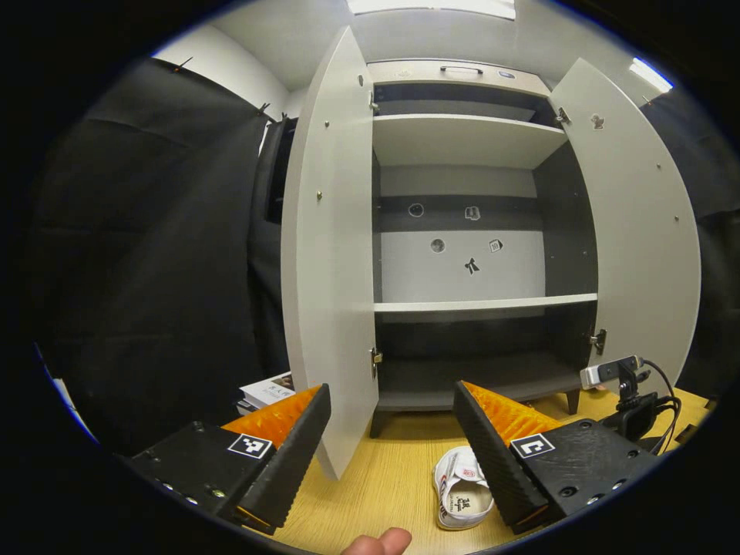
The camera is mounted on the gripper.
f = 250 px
Of pixel (253, 279) and the cabinet @ (483, 304), the one farther from the camera is pixel (253, 279).
Pixel (547, 367) has a depth from the camera of 41.2cm.
From the camera's viewpoint, the farther of pixel (364, 185) and pixel (203, 250) is pixel (203, 250).
The distance from the camera to pixel (445, 395) is 38.1cm.
